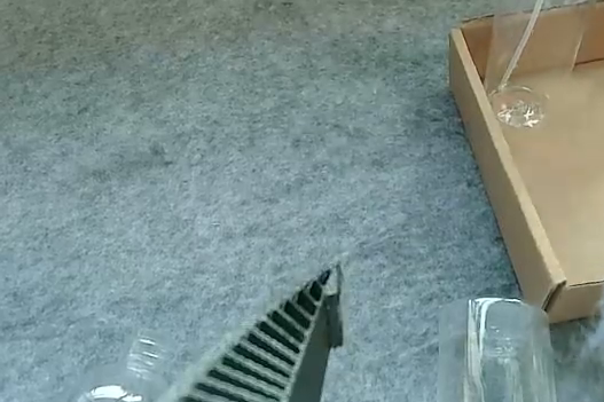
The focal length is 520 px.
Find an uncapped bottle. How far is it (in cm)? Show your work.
Pixel: (499, 387)
Endpoints: (437, 388), (555, 388)
Apparent size = 555 - 437 = 118 px
Real size ≈ 4.6 cm
Distance = focal length * real size / apparent size = 520 * 4.6 / 118 = 20.3 cm
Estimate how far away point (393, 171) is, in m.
0.269
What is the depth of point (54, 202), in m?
0.272
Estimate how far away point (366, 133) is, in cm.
28.5
